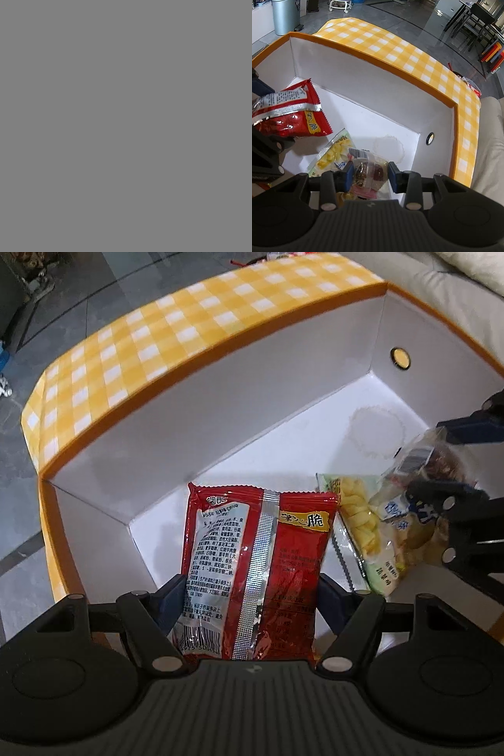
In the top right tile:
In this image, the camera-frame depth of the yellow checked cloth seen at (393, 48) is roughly 40.2 cm.
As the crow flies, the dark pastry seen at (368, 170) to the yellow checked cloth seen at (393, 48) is 39.7 cm.
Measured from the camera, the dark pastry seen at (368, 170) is 12.6 cm away.
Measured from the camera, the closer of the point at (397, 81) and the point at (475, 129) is the point at (397, 81).
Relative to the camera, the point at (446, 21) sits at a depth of 249.2 cm.
